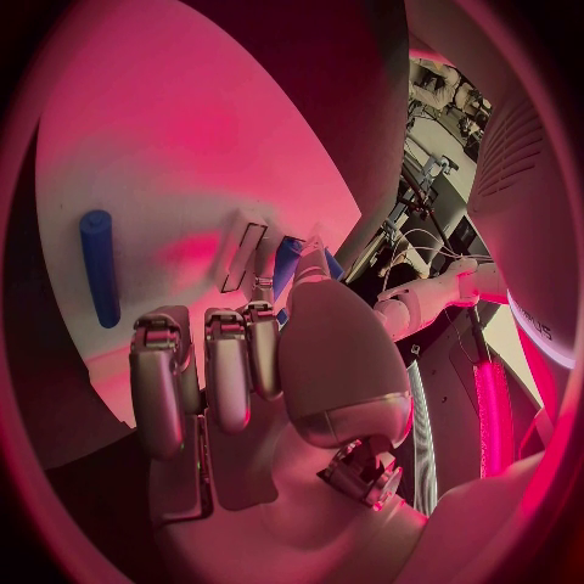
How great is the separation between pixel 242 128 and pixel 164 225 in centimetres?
5.8

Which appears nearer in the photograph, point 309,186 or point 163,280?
point 163,280

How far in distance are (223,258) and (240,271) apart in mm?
16

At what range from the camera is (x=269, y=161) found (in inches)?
3.68

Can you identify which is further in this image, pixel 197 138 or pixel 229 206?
pixel 229 206

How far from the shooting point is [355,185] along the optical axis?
20.2 centimetres

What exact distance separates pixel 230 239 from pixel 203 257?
0.071ft

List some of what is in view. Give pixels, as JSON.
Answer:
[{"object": "blue block", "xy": [288, 260]}]

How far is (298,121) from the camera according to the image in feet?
0.280

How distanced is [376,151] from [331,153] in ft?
0.371

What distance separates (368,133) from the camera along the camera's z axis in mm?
140

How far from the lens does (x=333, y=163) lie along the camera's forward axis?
14.0cm

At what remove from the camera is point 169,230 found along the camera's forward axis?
7.4cm

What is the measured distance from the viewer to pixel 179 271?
0.314 ft

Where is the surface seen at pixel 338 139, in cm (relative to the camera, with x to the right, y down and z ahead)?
(4.6, -11.0, 12.1)

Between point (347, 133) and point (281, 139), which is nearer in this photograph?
point (281, 139)

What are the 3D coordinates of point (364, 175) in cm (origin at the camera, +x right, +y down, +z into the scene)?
(11.0, -13.4, 20.1)

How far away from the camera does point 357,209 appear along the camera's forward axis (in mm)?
265
